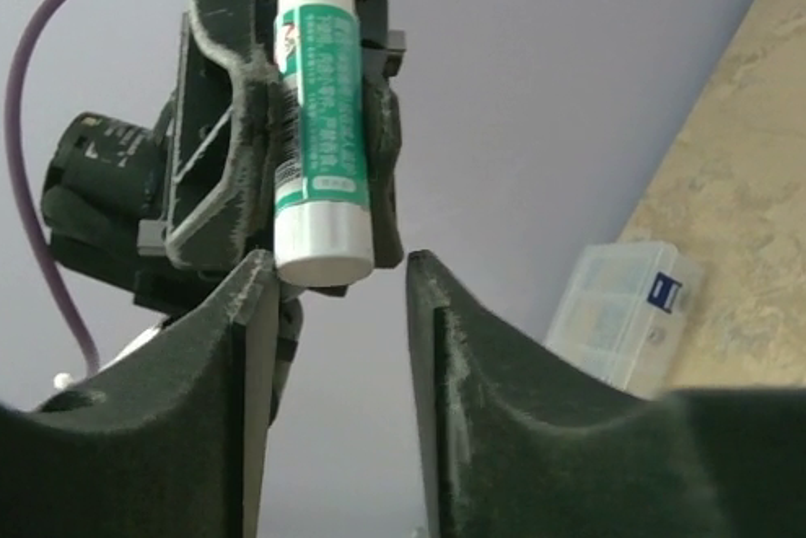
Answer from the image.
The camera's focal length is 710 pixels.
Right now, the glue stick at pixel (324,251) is 2.2 cm from the gripper tips.
